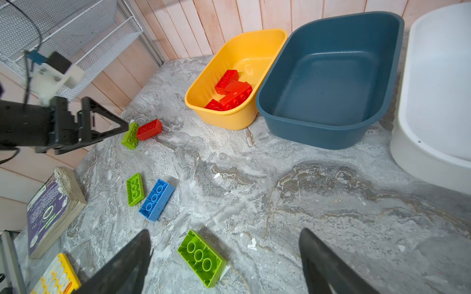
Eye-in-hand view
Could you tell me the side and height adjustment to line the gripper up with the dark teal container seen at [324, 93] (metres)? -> 0.182 metres right; 0.031 metres up.
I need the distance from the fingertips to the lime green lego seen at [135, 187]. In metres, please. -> 0.332 metres.
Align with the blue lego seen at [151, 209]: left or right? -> Left.
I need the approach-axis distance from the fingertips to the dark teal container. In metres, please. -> 0.254 metres.
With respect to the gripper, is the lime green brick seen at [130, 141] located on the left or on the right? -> Left.
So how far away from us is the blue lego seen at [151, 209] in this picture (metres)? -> 0.296 metres.
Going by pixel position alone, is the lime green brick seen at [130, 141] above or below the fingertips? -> Above.
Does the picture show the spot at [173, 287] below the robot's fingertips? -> Yes.
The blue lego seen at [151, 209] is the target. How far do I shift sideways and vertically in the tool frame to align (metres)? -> 0.136 metres left; 0.142 metres down.
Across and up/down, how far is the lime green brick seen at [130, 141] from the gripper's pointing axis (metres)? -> 0.260 metres left; 0.101 metres down.
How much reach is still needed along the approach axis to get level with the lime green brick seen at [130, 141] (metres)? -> 0.334 metres.
